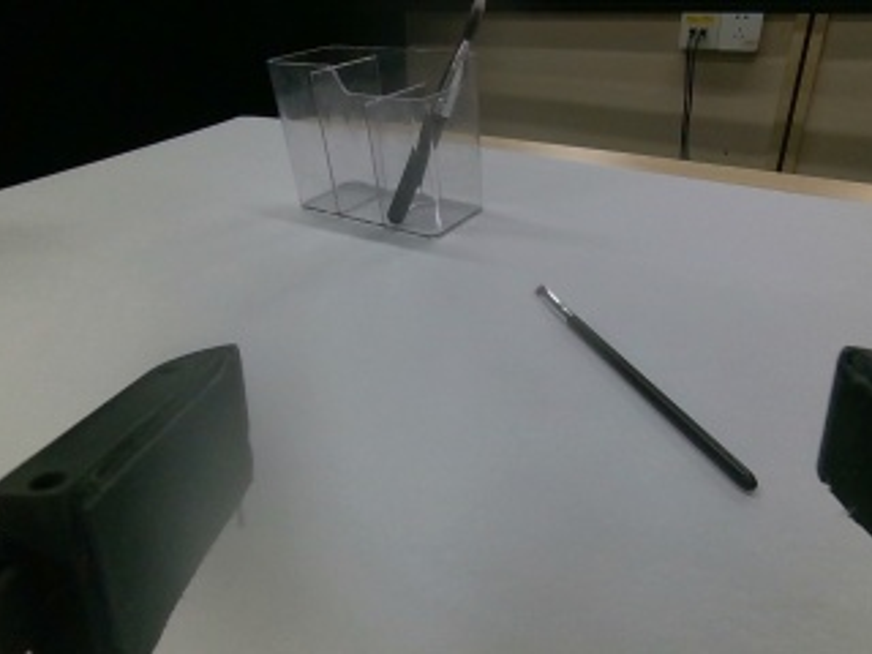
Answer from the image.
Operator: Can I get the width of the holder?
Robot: 13 centimetres or so.
